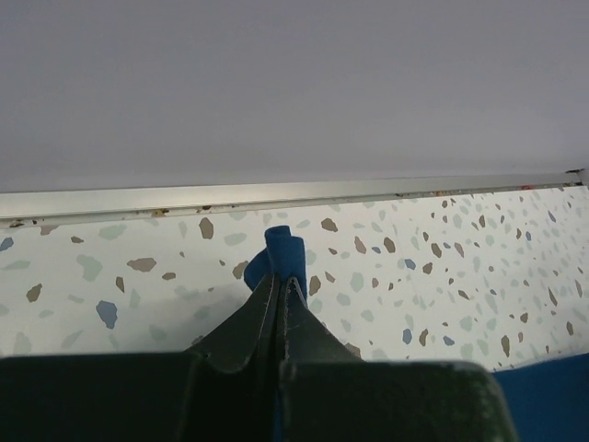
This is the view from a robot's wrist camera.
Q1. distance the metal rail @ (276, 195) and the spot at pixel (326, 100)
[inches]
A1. 5.1 inches or so.

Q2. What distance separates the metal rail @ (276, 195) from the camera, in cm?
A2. Estimated at 36.8 centimetres.

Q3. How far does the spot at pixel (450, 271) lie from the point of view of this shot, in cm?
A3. Looks like 42.9 centimetres.

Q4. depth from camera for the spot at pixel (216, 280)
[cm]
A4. Approximately 30.6 centimetres.

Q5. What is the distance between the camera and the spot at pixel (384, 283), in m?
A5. Depth: 0.381 metres.

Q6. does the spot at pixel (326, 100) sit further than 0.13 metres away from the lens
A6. yep

